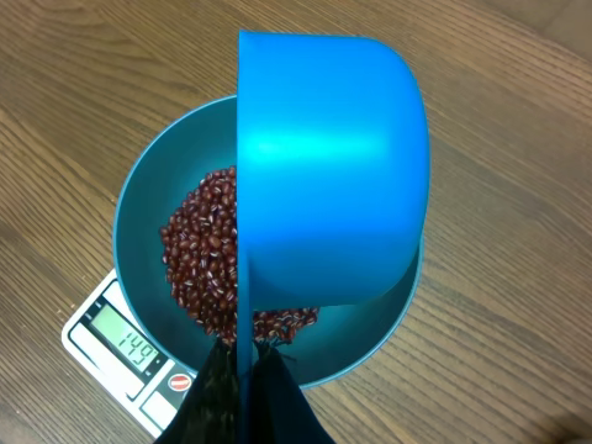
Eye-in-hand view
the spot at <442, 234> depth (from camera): 337 mm
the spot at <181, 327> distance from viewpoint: 228 mm
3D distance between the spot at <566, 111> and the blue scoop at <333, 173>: 396 mm
